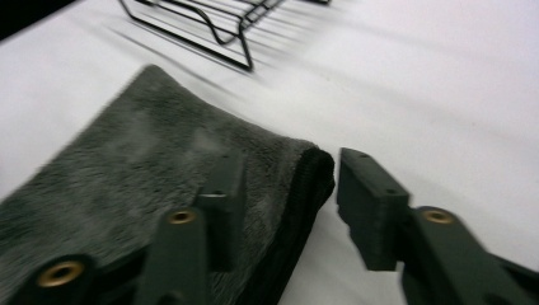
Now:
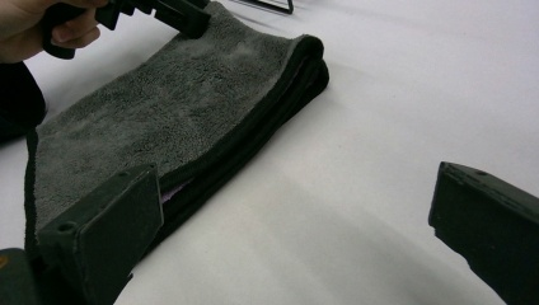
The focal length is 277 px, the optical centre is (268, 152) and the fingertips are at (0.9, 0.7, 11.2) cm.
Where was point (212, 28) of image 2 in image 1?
[154, 109]
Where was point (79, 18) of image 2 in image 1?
out of view
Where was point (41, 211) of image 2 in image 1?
out of view
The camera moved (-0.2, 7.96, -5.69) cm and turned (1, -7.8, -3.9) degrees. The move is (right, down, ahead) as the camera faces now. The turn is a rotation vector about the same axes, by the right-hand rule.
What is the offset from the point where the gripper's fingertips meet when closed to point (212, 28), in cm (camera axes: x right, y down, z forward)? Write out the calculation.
Match in image 1: (154, 109)
Lens distortion: small
Corrected for the turn = (154, 109) rotated by (-1, 7.8, 3.9) degrees = (199, 110)
Parallax in y = 110 - 28 = 82 px
Pixels from centre = 110 - 152 = -42 px
Depth = (focal length × move down - pixels from centre × move ahead) / parallax = (277 × 7.96 - (-42) × (-5.69)) / 82 = (2204.92 - 238.98) / 82 = 1965.94 / 82 = 24.0 cm
Right of the camera = (x - centre x) × depth / focal length = (212 - 268) × 24.0 / 277 = -4.9 cm
Down from the camera = (y - centre y) × depth / focal length = (28 - 152) × 24.0 / 277 = -10.7 cm
From the fingertips = (right, down, depth) - fingertips = (-4.9, -10.7, 24.0) - (0.9, 0.7, 11.2) = (-5.8, -11.4, 12.8) cm
Would closing now pinch that exact spot? no
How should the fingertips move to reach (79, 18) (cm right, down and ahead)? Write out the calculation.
Match in image 1: out of view, so can't triangulate
Estimated depth ≈ 23.2 cm
Right of the camera ≈ -16.0 cm
Down from the camera ≈ -11.3 cm
From the fingertips = (right, down, depth) - fingertips = (-16.0, -11.3, 23.2) - (0.9, 0.7, 11.2) = (-16.9, -12.0, 12.0) cm
Would closing now pinch that exact spot? no
